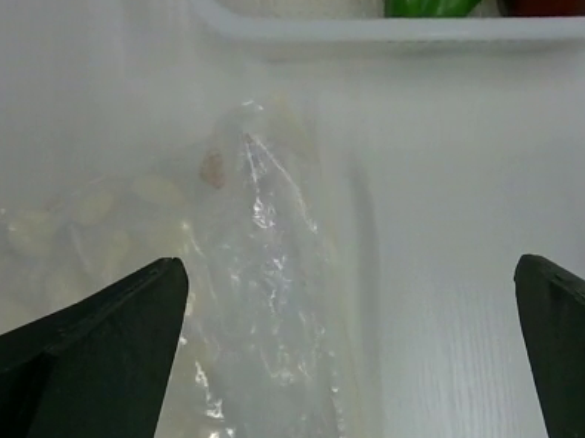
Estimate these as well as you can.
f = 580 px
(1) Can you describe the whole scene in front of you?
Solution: A clear plastic bag with pale, roundish pieces inside lies on a white surface, between my two dark gripper fingers. Along the top edge is part of a white container, with a shiny green item and a dark red item partly visible in it.
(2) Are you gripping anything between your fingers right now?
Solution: No, my fingers are open and not gripping anything.
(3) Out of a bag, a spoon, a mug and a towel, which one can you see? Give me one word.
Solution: Bag
(4) When you look at this photo, can you tell me which of the two, pixel [319, 432] or the basket at [458, 30], is positioned farther away from the camera that took it? Reply in plain English.
Solution: Pixel [319, 432] is the farther one.
